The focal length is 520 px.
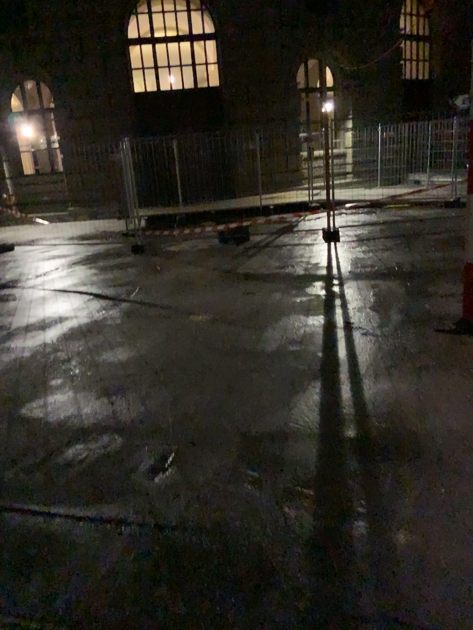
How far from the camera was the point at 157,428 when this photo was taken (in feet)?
9.19

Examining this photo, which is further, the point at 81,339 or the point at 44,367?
the point at 81,339

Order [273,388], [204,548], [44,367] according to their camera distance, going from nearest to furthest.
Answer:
[204,548] → [273,388] → [44,367]

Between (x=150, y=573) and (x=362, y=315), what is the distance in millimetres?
3219

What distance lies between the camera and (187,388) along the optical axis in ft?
10.9

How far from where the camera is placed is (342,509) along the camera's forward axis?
2.05 m

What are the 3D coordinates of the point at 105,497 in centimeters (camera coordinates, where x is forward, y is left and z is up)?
(221, 55, -80)

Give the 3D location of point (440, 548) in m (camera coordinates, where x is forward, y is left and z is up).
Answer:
(1.81, -0.71, -0.83)

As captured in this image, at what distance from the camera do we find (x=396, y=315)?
448 cm

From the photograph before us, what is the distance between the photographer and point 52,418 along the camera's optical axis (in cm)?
299

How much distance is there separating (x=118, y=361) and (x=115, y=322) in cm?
99

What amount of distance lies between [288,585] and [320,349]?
229cm

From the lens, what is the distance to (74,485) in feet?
7.60

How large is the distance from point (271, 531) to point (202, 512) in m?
0.30

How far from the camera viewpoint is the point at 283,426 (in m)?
2.75

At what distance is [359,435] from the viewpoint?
8.52 ft

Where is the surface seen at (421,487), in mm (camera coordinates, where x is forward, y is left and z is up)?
(2164, -766, -740)

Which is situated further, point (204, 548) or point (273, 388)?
point (273, 388)

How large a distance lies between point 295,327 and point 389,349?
893mm

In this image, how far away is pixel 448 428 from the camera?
2.60m

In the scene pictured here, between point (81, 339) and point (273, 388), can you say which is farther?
point (81, 339)

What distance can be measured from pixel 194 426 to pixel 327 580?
124cm

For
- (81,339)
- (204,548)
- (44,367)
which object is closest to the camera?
(204,548)
